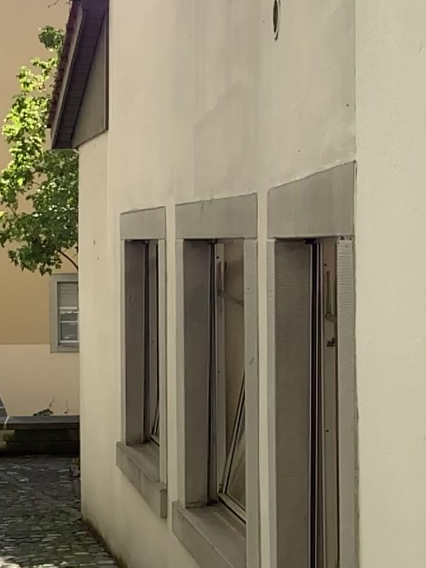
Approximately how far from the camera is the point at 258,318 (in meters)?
3.35

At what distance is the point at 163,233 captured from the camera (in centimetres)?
490

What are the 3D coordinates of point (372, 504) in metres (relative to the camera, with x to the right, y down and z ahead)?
(0.30, 0.41, 2.01)

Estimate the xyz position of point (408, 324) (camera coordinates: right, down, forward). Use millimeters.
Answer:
(318, 64, 1755)

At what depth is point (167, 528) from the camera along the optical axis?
484cm

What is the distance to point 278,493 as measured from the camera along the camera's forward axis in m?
3.33

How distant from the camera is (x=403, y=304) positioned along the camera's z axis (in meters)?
1.79

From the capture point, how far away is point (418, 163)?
5.54 feet

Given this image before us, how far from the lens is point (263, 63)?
3.31 metres

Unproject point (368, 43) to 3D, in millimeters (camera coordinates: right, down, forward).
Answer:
(287, -445, 1973)

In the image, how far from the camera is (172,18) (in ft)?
15.4

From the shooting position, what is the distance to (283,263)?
3293mm
